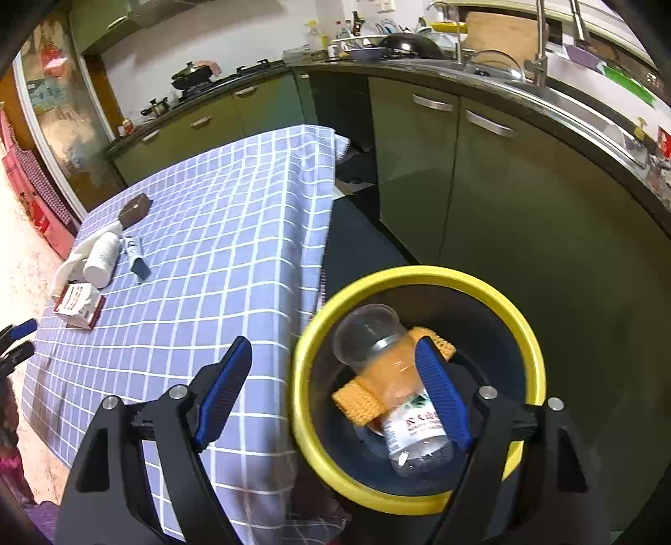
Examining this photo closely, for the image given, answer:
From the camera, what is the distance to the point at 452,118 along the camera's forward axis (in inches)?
18.43

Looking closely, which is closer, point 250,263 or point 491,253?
point 250,263

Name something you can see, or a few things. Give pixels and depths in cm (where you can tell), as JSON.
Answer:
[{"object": "orange sponge", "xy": [360, 400], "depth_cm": 23.2}, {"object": "water bottle", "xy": [415, 432]}, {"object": "clear plastic cup", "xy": [368, 335]}, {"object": "yellow-rimmed bin", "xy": [420, 276], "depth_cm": 25.3}]

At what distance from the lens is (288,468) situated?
138 mm

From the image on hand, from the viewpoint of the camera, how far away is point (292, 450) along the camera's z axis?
15.8cm

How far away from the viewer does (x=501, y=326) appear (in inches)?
8.50

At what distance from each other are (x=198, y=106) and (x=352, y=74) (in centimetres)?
99.4

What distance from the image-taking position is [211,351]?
0.18m

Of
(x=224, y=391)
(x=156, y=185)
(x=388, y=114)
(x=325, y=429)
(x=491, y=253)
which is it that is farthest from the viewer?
(x=388, y=114)

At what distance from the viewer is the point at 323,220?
31.5 cm

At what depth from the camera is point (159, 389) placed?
16.7cm

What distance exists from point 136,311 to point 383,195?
0.97m

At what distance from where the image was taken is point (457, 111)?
44.0 centimetres

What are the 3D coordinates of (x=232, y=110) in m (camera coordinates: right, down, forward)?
(-0.603, -0.991, 1.247)

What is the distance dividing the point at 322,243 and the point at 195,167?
0.32m

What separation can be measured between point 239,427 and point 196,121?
165.0 cm

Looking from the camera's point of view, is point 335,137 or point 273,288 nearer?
point 273,288

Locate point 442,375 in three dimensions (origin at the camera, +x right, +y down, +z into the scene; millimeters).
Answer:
(41, 38, 86)
